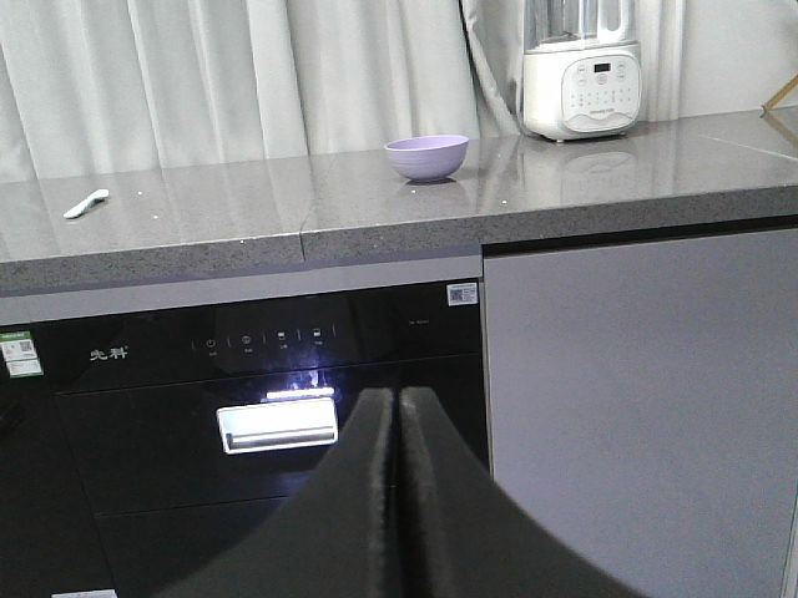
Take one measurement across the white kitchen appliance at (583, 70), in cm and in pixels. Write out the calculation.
Physical size ≈ 21.7 cm
Edges: (524, 70), (640, 70)
Size in pixels = 640 - 524 = 116 px
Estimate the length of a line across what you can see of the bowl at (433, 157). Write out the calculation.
Physical size ≈ 11.3 cm
Edges: (391, 162), (464, 154)
Size in pixels = √((464 - 391)² + (162 - 154)²) = 73 px
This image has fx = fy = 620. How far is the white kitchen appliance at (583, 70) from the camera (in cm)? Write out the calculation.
Distance = focal length × physical size / size in pixels = 620 × 21.7 / 116 = 116.0 cm
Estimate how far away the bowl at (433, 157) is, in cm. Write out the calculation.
Distance = focal length × physical size / size in pixels = 620 × 11.3 / 73 = 96.0 cm
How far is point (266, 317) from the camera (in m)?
0.836
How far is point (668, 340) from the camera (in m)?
0.856
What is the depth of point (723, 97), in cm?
136.9
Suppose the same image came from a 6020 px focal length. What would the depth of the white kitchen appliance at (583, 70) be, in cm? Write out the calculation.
Distance = focal length × physical size / size in pixels = 6020 × 21.7 / 116 = 1126.2 cm
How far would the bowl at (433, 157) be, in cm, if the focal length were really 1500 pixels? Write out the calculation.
Distance = focal length × physical size / size in pixels = 1500 × 11.3 / 73 = 232.2 cm
